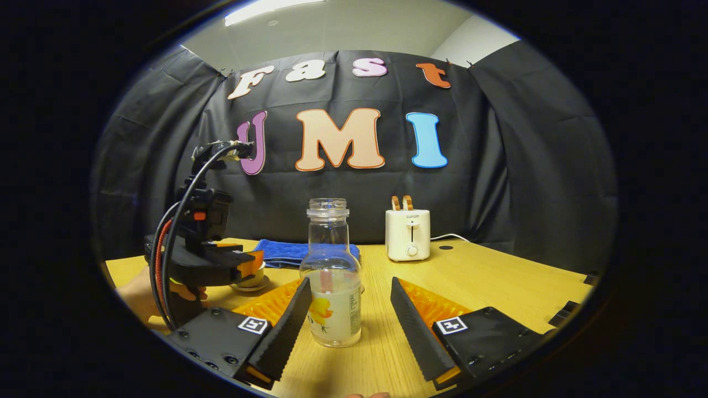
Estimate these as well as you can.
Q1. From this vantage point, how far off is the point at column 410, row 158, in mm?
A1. 642

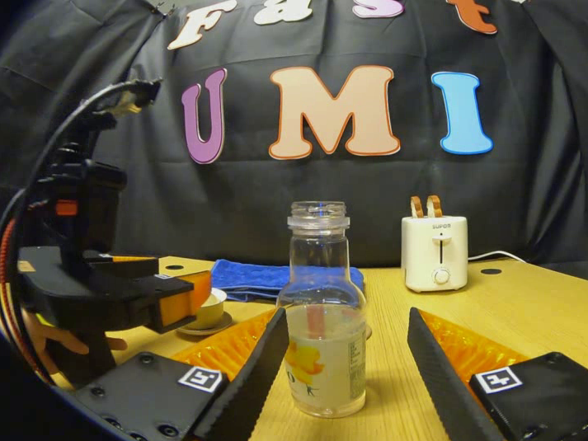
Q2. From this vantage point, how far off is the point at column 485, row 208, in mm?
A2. 569

